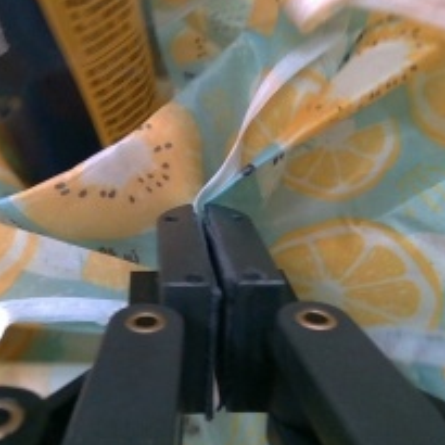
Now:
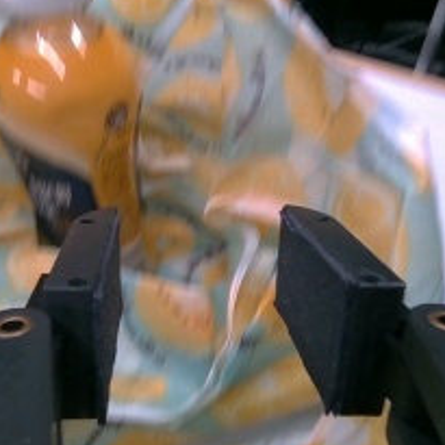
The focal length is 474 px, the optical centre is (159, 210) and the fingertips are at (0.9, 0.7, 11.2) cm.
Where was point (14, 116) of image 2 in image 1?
out of view
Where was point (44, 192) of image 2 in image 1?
out of view
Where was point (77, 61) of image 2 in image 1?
out of view
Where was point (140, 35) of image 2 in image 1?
out of view
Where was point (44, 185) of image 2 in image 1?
out of view
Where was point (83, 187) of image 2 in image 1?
[22, 3]
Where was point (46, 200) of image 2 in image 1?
out of view
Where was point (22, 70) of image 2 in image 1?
out of view
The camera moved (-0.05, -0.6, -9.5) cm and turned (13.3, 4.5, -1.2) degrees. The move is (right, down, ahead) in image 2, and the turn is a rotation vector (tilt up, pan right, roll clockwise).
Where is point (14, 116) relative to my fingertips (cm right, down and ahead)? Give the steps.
In image 1: out of view, so can't triangulate
Depth ≈ 16.3 cm
Right of the camera = (x - centre x) * depth / focal length = (14 - 159) * 16.3 / 474 = -5.0 cm
Down from the camera = (y - centre y) * depth / focal length = (116 - 210) * 16.3 / 474 = -3.2 cm
From the fingertips = (right, down, depth) - fingertips = (-5.0, -3.2, 16.3) - (0.9, 0.7, 11.2) = (-5.9, -3.9, 5.1) cm
Would the fingertips close on that exact spot? no
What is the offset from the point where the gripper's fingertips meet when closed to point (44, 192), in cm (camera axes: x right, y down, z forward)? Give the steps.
In image 1: out of view, so can't triangulate
Depth ≈ 19.0 cm
Right of the camera = (x - centre x) * depth / focal length = (44 - 159) * 19.0 / 474 = -4.6 cm
Down from the camera = (y - centre y) * depth / focal length = (192 - 210) * 19.0 / 474 = -0.7 cm
From the fingertips = (right, down, depth) - fingertips = (-4.6, -0.7, 19.0) - (0.9, 0.7, 11.2) = (-5.5, -1.4, 7.8) cm
Would the fingertips close on that exact spot? no
